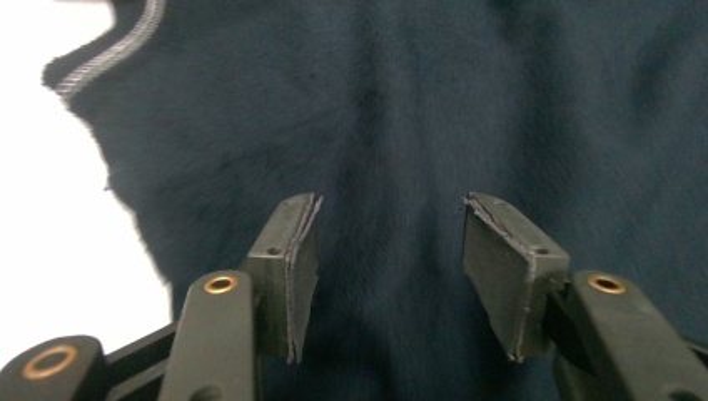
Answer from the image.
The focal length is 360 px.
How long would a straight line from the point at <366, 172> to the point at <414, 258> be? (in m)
Around 0.045 meters
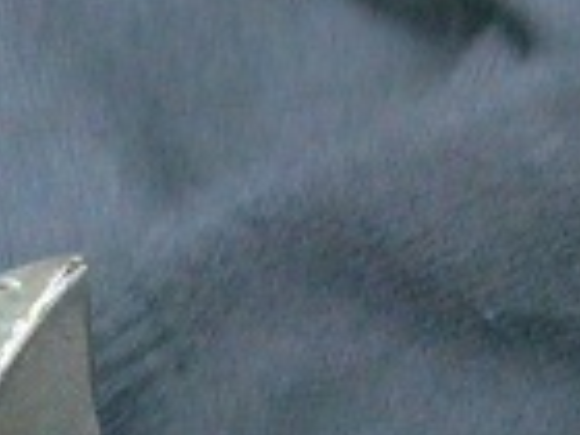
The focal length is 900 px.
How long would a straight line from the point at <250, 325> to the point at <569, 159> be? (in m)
Around 0.039 meters
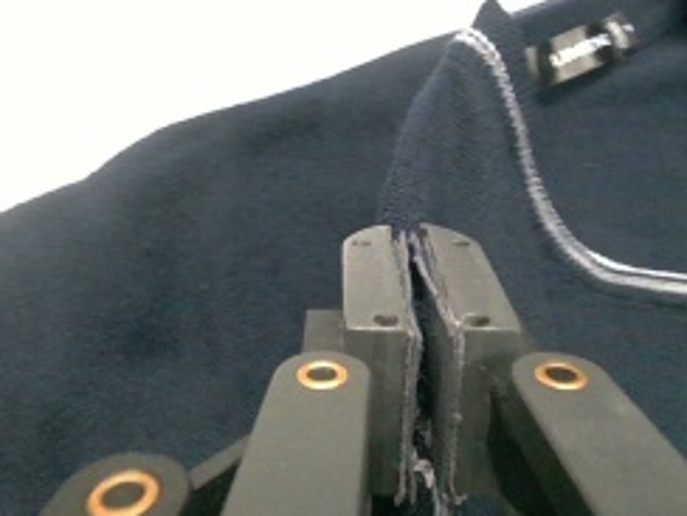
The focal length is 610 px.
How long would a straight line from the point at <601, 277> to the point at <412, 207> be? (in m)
Around 0.076 meters
